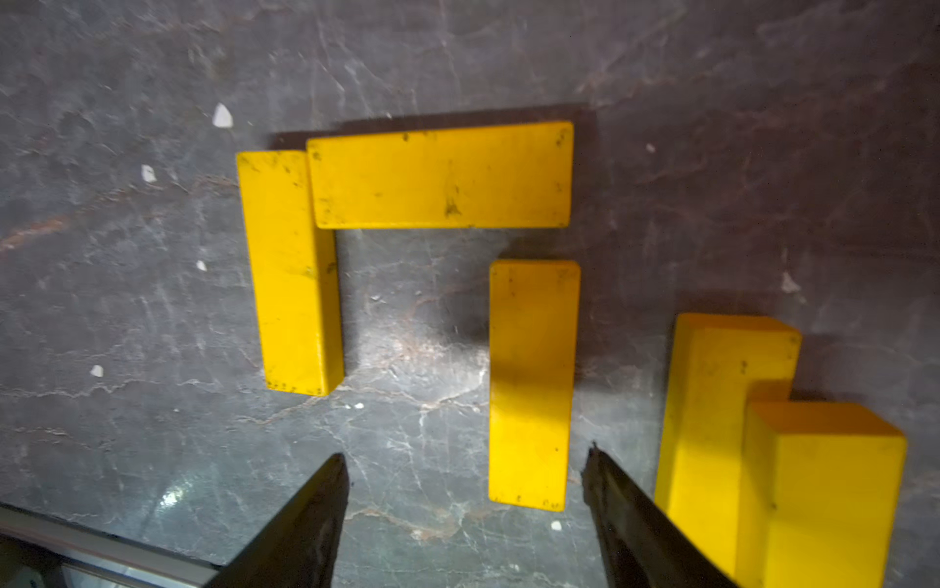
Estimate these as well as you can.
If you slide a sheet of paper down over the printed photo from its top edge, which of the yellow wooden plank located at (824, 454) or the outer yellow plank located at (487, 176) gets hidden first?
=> the outer yellow plank
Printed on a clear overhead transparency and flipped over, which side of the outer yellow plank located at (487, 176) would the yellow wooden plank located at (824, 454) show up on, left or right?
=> left
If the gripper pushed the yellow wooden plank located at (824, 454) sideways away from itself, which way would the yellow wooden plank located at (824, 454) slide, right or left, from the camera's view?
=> right
